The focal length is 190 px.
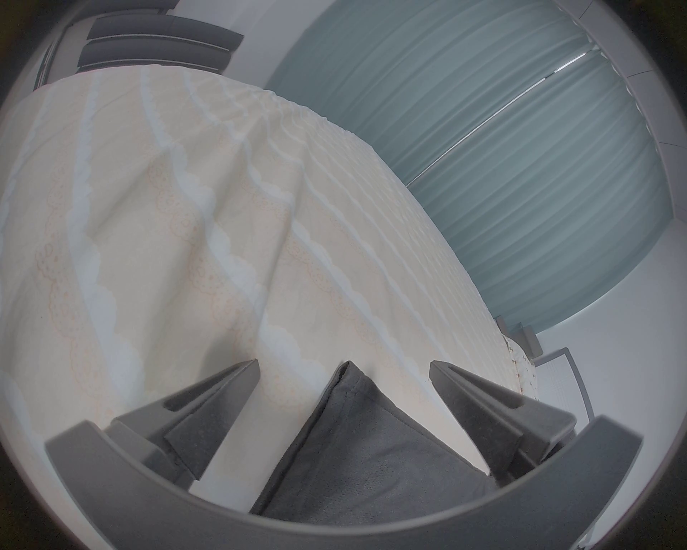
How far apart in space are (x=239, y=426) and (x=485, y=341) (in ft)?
2.231

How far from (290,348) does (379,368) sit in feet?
0.259

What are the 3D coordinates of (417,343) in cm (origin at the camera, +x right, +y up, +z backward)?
(8.6, -7.9, -19.9)

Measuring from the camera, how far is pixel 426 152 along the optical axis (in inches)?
39.23

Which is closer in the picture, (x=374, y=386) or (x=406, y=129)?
(x=374, y=386)

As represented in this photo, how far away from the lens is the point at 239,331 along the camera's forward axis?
0.086m

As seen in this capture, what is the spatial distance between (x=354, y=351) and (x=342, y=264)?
81 millimetres

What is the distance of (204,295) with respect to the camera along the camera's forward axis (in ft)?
0.268

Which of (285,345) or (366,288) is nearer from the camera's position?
(285,345)

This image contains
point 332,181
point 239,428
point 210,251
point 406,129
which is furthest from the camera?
point 406,129

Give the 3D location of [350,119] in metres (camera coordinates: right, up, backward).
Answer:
(0.058, 1.110, -1.086)

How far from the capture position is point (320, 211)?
0.654 ft

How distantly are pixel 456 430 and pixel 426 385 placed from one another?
0.310ft

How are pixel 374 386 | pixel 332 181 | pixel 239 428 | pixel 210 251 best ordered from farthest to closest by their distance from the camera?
pixel 332 181
pixel 374 386
pixel 210 251
pixel 239 428

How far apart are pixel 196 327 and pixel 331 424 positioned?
0.295 ft

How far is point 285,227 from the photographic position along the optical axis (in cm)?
14.7

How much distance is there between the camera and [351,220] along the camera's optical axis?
0.240 metres

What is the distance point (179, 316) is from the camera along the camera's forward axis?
2.71 inches

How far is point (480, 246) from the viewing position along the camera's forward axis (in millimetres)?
1106

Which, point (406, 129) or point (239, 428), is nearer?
point (239, 428)

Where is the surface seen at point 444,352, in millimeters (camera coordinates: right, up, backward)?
(150, -113, -240)

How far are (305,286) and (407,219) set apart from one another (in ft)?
1.436

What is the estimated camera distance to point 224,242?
104 mm
